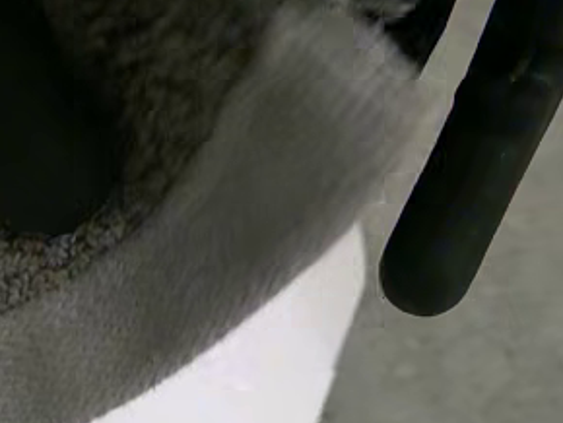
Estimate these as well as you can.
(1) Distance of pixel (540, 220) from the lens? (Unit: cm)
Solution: 58.5 centimetres
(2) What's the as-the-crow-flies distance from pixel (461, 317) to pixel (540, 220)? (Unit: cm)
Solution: 9.9 centimetres
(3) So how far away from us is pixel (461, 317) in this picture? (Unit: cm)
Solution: 62.6 centimetres
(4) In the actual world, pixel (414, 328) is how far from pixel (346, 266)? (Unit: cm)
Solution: 11.4 centimetres
